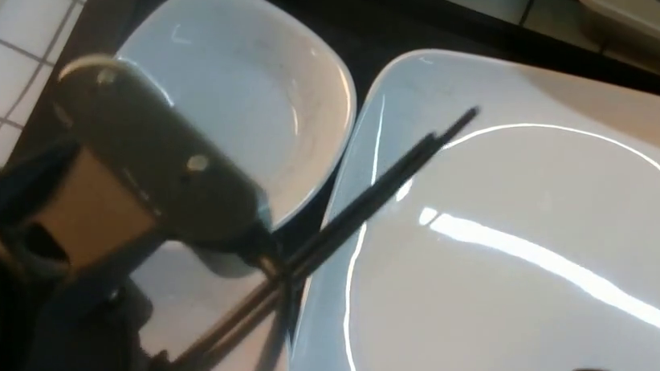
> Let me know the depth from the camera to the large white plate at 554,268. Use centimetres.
approximately 37.2 centimetres
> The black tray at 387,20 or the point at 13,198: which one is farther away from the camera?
the black tray at 387,20
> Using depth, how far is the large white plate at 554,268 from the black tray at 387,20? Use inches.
approximately 6.6 inches
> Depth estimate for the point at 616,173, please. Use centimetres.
approximately 38.0 centimetres
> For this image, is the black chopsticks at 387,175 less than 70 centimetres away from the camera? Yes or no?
yes
